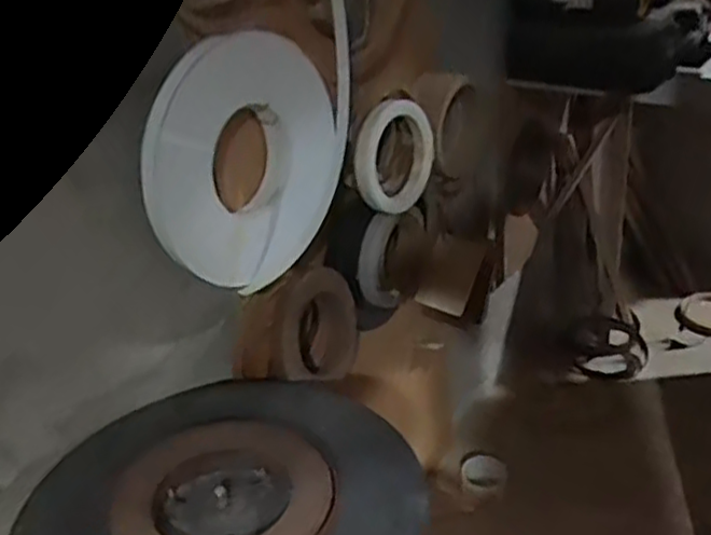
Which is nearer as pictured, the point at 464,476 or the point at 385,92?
the point at 385,92

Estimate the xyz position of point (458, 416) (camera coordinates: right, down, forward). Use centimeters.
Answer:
(25.5, 37.0, 185.4)

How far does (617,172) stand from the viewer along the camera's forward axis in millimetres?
2181

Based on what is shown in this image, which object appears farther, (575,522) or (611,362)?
(611,362)

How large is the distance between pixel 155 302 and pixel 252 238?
16.6 centimetres

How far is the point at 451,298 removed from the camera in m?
1.593

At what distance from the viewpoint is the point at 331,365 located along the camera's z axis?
1282mm

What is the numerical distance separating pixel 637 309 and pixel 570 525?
29.22 inches

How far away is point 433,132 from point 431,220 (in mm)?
236

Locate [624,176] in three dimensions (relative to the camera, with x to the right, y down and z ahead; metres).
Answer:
(0.790, -0.268, 2.196)

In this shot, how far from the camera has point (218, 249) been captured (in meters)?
1.030

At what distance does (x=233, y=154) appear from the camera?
1.059 meters

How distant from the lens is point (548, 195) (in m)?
2.007

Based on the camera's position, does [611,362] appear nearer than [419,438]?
No

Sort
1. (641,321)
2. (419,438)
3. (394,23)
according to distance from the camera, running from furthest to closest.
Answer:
(641,321), (419,438), (394,23)

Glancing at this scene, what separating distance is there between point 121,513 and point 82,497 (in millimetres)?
60

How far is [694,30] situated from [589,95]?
0.259 metres

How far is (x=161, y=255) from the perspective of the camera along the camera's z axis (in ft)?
3.173

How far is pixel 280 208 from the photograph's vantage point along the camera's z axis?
108.9cm

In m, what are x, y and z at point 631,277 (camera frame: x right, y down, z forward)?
(0.941, 0.035, 2.544)

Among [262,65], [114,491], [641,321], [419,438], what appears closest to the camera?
[114,491]

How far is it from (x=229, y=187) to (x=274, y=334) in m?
0.233

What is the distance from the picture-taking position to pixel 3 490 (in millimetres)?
941
